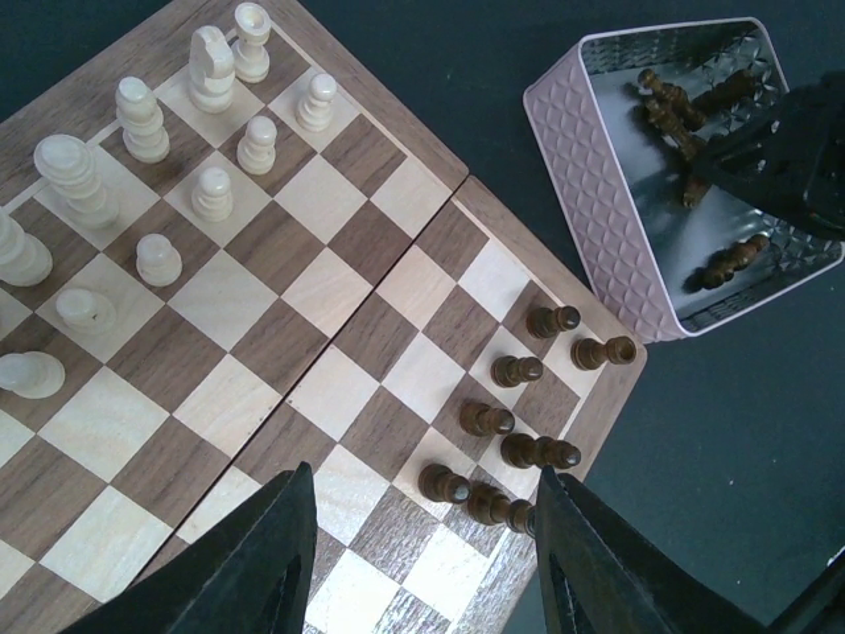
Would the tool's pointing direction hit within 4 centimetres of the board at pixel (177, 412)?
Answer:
no
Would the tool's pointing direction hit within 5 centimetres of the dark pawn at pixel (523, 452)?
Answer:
no
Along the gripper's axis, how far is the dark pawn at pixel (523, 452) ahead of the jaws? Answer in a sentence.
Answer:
Along the gripper's pointing direction, the dark pawn at pixel (523, 452) lies ahead of the fingertips by 114 millimetres.
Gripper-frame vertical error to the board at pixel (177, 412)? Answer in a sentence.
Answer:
The up/down offset of the board at pixel (177, 412) from the tool axis, in the gripper's frame, is 44 millimetres down.
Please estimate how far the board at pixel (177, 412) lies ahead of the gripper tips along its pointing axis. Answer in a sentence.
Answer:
The forward offset of the board at pixel (177, 412) from the gripper's fingertips along the gripper's axis is 86 millimetres.
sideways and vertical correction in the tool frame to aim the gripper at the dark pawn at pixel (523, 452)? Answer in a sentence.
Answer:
To line the gripper up with the dark pawn at pixel (523, 452) in its own frame, it should move 43 millimetres right and 84 millimetres down.
